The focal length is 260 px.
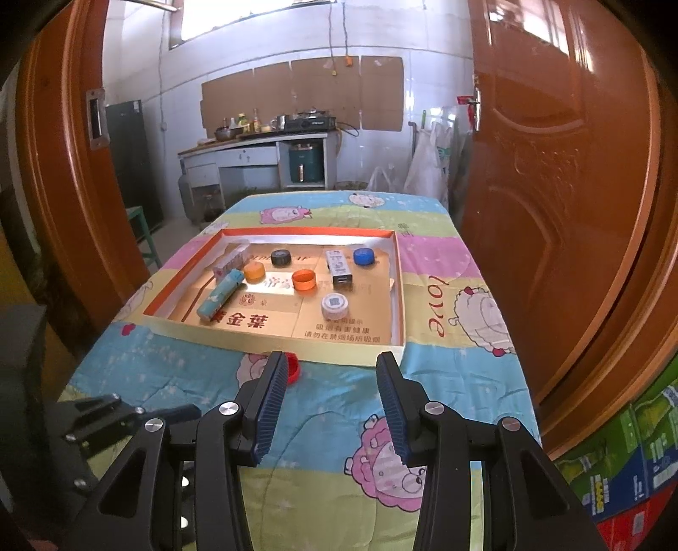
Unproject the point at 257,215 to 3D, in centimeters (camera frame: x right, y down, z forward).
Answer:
(-17.4, -17.0, 56.1)

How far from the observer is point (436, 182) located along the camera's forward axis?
129.4cm

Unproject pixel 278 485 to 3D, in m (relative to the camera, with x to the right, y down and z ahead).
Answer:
(-0.041, 0.143, 0.149)

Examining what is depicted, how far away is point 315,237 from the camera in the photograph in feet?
1.349

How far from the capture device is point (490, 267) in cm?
76.8

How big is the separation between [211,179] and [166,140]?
1.120 m

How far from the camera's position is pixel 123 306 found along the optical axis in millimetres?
327

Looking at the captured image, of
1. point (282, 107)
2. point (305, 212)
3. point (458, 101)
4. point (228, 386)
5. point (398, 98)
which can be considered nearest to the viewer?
point (228, 386)

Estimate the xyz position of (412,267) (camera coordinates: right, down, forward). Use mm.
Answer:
(113, -32, 364)

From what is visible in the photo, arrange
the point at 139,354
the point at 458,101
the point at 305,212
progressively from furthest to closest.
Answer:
1. the point at 458,101
2. the point at 305,212
3. the point at 139,354

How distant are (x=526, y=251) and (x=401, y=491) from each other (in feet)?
2.135

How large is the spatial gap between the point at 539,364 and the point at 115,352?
0.798 metres

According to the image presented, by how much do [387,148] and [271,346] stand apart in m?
2.053

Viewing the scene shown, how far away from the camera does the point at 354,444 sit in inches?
6.93

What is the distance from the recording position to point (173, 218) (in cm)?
249.2

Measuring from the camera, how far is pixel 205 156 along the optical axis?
160.7 cm

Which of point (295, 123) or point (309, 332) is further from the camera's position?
point (295, 123)

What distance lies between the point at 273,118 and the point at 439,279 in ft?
7.085

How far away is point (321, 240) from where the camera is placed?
0.411m

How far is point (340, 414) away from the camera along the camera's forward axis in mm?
198

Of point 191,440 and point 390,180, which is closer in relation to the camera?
point 191,440

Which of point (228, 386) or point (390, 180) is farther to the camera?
point (390, 180)

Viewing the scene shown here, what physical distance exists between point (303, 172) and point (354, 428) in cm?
180.6
